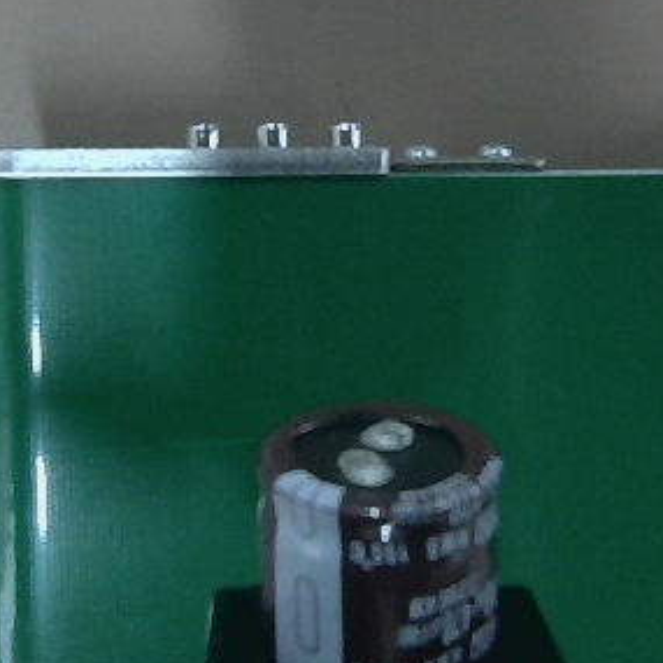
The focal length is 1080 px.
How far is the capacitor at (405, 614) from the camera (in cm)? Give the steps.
True span ≈ 3.0 cm
Opposite edges: (264, 614), (498, 614)
Span in pixels = 498 − 264 = 234 px
Depth = focal length × true span / span in pixels = 1080 × 3.0 / 234 = 13.8 cm
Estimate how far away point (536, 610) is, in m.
0.147
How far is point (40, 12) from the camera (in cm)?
27.0
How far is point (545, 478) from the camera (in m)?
0.226
